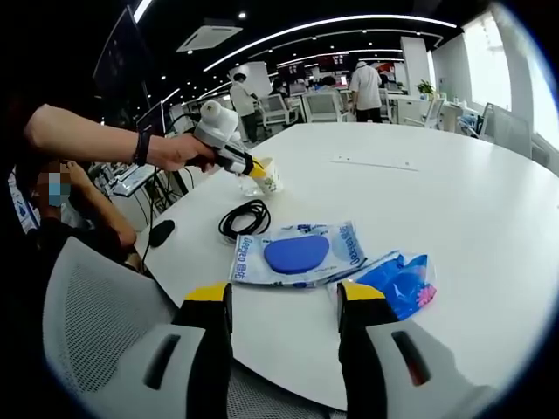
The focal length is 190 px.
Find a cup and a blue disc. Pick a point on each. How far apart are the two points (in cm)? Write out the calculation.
Cup: at (271, 183), depth ≈ 43.7 cm
Blue disc: at (298, 255), depth ≈ 28.7 cm
Offset across the image ≈ 14.2 cm
Depth offset = 43.7 - 28.7 = 15.0 cm
Distance = √(offset across the image² + depth offset²) = √(14.2² + 15.0²) = 20.7 cm
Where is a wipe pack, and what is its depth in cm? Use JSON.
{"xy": [344, 259], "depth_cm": 25.8}
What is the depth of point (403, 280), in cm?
18.7
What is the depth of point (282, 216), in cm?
39.3
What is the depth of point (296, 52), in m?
4.039
